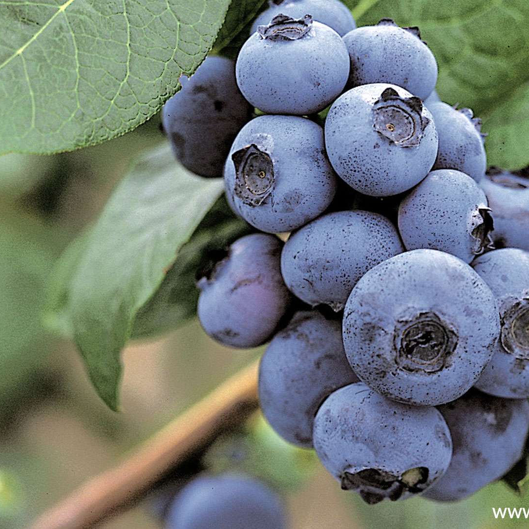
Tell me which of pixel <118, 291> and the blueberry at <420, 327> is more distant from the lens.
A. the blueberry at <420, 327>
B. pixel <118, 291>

B.

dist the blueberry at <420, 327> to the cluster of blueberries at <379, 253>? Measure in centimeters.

1.1 centimeters

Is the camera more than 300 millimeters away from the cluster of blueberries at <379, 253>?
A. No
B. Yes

A.

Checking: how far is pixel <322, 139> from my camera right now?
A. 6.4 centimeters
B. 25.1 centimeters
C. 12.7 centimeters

C.

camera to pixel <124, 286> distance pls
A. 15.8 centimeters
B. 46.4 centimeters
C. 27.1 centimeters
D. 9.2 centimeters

A.

